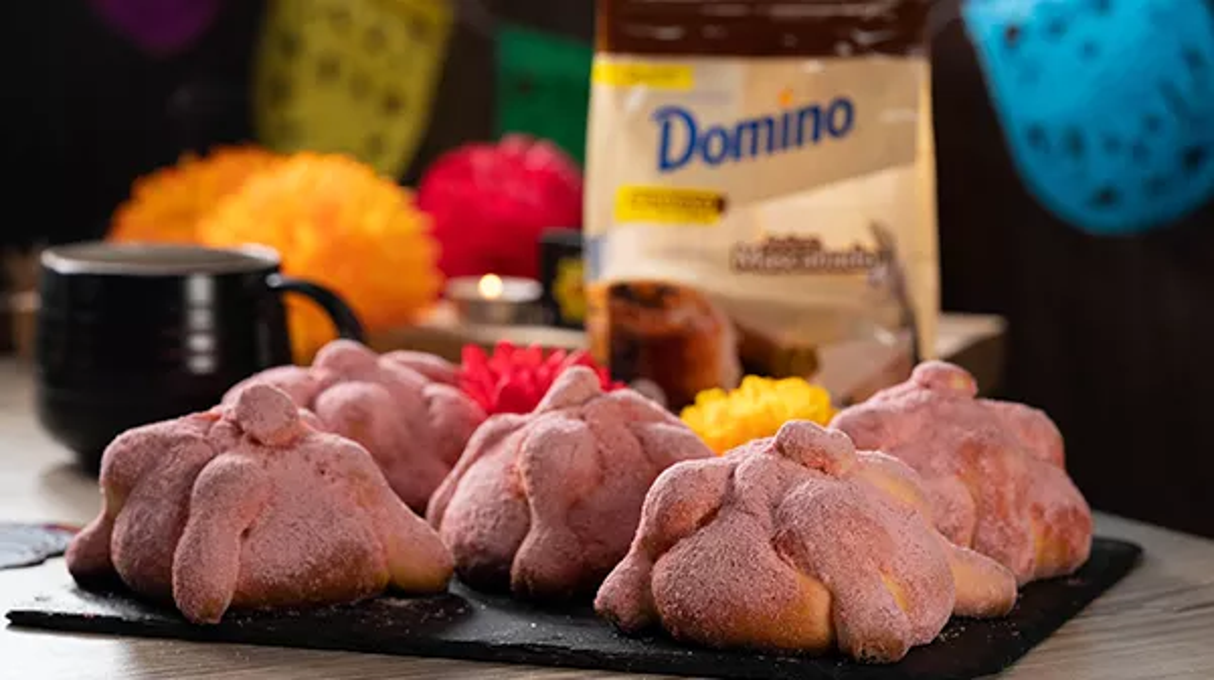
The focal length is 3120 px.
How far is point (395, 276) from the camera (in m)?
1.277
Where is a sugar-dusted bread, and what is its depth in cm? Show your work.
Position in the image: (798, 555)
Endpoints: (632, 547), (1008, 571)
Apparent size = sqrt((1008 - 632)**2 + (571 - 547)**2) = 377 px
Real size ~ 10.5 cm
Distance from the camera = focal length * real size / apparent size = 3120 * 10.5 / 377 = 86.9 cm
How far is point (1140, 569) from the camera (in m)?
0.979
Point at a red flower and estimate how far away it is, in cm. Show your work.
Position in the image: (518, 375)
Endpoints: (460, 379), (605, 369)
Apparent size = sqrt((605 - 460)**2 + (379 - 369)**2) = 145 px
Real size ~ 4.7 cm
Distance from the camera = focal length * real size / apparent size = 3120 * 4.7 / 145 = 101.1 cm
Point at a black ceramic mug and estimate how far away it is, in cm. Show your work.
Position in the image: (156, 332)
Endpoints: (39, 369), (330, 292)
Apparent size = sqrt((330 - 39)**2 + (369 - 292)**2) = 301 px
Real size ~ 10.6 cm
Distance from the camera = focal length * real size / apparent size = 3120 * 10.6 / 301 = 109.9 cm
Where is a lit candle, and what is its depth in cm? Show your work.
Position in the image: (496, 300)
Endpoints: (448, 296), (537, 302)
Apparent size = sqrt((537 - 448)**2 + (302 - 296)**2) = 89 px
Real size ~ 3.8 cm
Distance from the camera = focal length * real size / apparent size = 3120 * 3.8 / 89 = 133.2 cm
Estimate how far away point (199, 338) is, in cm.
110.0
